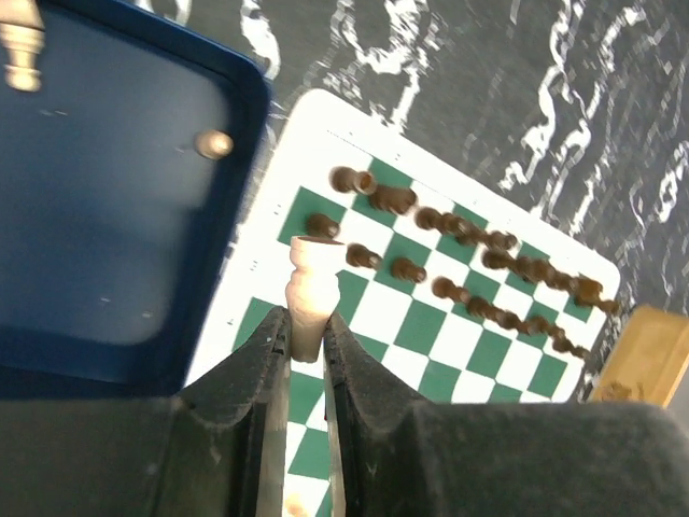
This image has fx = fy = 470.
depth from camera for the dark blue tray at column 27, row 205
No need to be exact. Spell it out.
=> twenty-two centimetres
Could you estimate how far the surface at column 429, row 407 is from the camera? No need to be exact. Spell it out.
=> three centimetres
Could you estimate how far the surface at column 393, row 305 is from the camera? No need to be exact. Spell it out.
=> thirty-three centimetres
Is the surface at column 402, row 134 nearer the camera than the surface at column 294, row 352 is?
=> no
